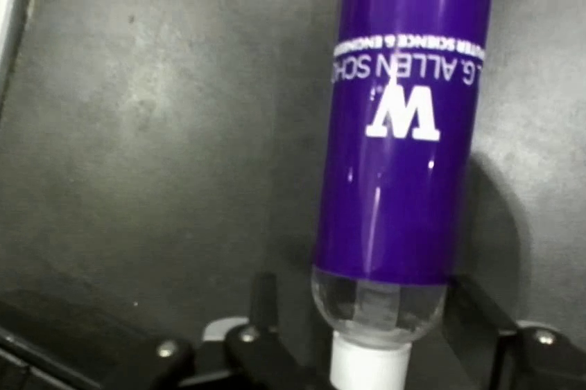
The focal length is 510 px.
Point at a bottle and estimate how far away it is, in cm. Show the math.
Location: (400, 187)
Edges: (322, 188), (458, 204)
Span in pixels = √((458 - 322)² + (204 - 188)²) = 137 px
True span ≈ 4.0 cm
Distance from the camera = focal length × true span / span in pixels = 510 × 4.0 / 137 = 14.9 cm
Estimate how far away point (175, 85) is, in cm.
20.4
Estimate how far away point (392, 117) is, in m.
0.140
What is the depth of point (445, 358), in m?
0.206
